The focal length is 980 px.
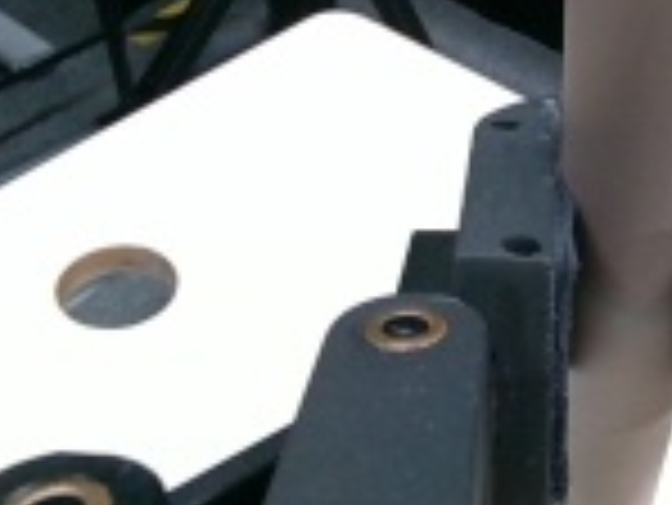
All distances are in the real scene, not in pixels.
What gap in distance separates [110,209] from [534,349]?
43.4 cm

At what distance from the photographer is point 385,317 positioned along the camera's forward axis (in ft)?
0.255

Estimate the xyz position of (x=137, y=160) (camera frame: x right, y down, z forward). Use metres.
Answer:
(-0.096, -0.047, 0.524)

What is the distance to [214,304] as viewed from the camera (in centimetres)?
45.7

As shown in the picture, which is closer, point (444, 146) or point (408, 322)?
point (408, 322)

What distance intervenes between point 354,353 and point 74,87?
1.624 m

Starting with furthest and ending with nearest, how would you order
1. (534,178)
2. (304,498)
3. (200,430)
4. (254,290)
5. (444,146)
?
(444,146) > (254,290) > (200,430) > (534,178) > (304,498)

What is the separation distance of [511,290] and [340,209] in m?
0.424

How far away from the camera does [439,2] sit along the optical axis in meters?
1.732

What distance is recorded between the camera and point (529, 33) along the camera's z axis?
1.541 m

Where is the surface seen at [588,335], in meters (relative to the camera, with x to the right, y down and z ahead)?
(0.025, 0.009, 0.097)

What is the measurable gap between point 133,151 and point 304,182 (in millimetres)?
87

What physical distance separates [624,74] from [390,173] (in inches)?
17.71

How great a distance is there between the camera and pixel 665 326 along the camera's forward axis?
94 millimetres

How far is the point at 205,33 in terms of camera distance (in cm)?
153.4

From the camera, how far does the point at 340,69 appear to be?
23.16 inches

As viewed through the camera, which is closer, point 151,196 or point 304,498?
point 304,498

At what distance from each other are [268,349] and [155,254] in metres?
0.077

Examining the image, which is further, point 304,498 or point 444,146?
point 444,146

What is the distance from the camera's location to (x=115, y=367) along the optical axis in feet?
1.413

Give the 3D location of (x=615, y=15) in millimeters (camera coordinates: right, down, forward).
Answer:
(22, -18, 73)

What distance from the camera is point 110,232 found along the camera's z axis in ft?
1.596

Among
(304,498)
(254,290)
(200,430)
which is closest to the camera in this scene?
(304,498)
